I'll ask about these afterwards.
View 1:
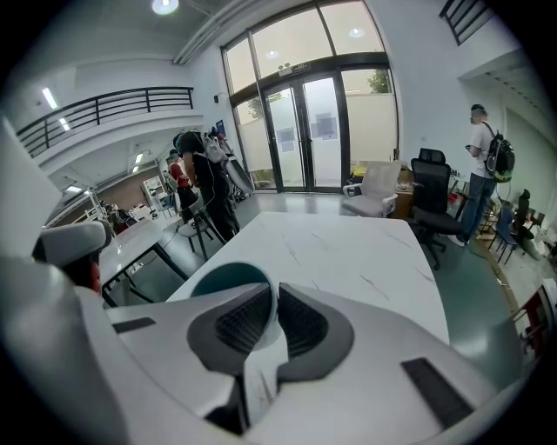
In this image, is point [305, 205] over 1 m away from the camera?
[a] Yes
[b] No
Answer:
a
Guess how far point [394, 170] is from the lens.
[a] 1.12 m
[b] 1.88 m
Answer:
a
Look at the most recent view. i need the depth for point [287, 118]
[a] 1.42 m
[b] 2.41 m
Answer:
b
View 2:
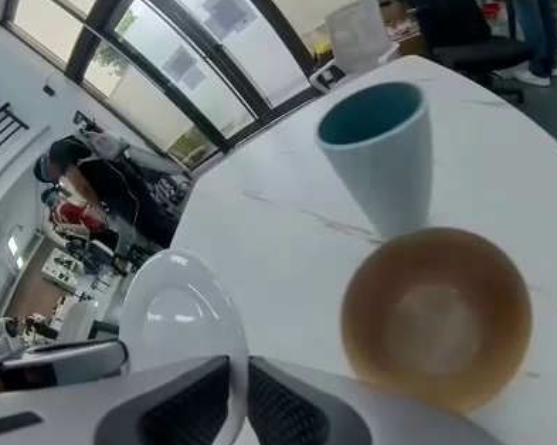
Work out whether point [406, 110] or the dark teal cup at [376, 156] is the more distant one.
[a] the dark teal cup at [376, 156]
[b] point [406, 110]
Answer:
b
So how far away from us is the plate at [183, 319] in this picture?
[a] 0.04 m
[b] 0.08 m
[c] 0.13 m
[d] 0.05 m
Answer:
c
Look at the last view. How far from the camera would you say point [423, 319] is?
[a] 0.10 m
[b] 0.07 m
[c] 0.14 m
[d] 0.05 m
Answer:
c
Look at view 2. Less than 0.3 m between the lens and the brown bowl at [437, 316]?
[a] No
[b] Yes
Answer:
b
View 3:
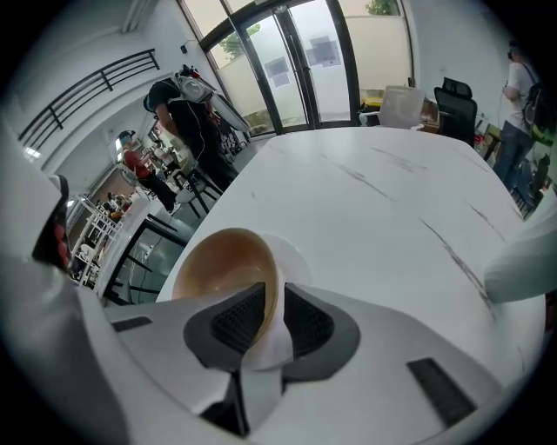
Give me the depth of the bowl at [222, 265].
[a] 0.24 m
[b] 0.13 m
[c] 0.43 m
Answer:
b
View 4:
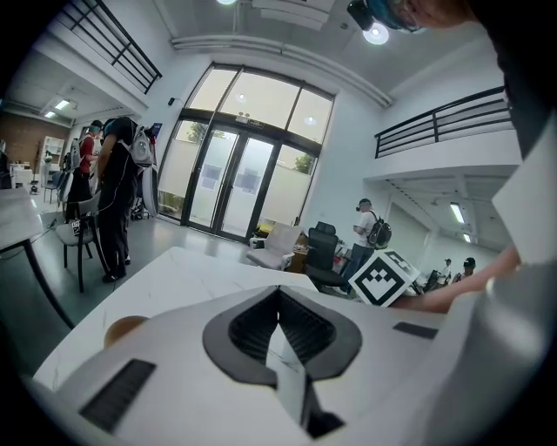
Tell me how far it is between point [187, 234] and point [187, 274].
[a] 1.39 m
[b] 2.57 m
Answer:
b
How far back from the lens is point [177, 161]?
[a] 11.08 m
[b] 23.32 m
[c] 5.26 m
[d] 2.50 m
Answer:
d
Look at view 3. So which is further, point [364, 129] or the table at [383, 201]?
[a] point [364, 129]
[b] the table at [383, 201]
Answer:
a
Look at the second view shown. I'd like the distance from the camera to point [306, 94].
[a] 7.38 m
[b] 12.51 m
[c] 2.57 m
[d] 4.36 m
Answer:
c
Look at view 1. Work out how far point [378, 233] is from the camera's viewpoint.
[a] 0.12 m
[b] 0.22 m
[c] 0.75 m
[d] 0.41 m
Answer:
d
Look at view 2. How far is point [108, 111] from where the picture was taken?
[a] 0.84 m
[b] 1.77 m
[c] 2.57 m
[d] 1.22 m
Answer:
c
